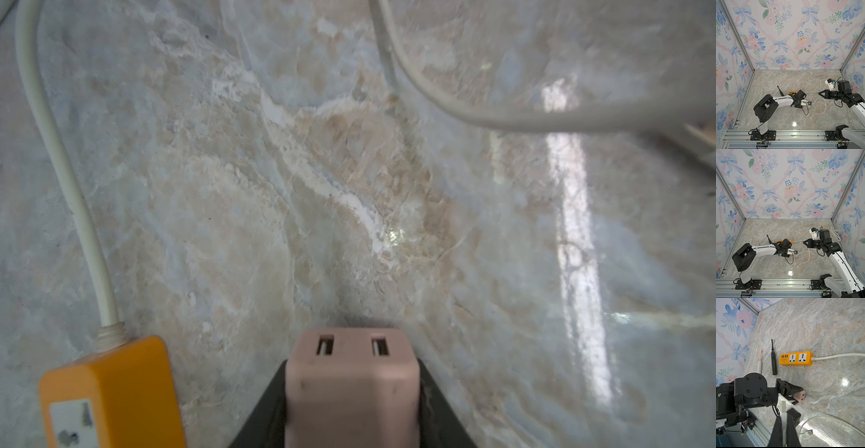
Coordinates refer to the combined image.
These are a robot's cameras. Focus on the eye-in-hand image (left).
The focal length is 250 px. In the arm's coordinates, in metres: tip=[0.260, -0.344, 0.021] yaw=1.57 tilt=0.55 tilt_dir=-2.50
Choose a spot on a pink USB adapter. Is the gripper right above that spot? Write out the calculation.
Pink USB adapter: at (351, 372)
Going straight down, the gripper lands at: (353, 370)
Gap right in the image ≈ 0.008 m
Gap up in the image ≈ 0.013 m
Image right, in the arm's axes = (cos(yaw), sin(yaw)) = (cos(1.57), sin(1.57)) = (0.001, 1.000)
Image up, in the arm's axes = (-sin(yaw), cos(yaw)) = (-1.000, 0.001)
Move = gap right × image right + gap up × image up = 0.008 × (0.001, 1.000) + 0.013 × (-1.000, 0.001) = (-0.013, 0.008) m
Target = tip + move = (0.260, -0.344) + (-0.013, 0.008) = (0.247, -0.336) m
Length of the move = √((-0.013)² + 0.008²) = 0.015 m
Lined up (within 0.02 m)? 0.015 < 0.02, so yes
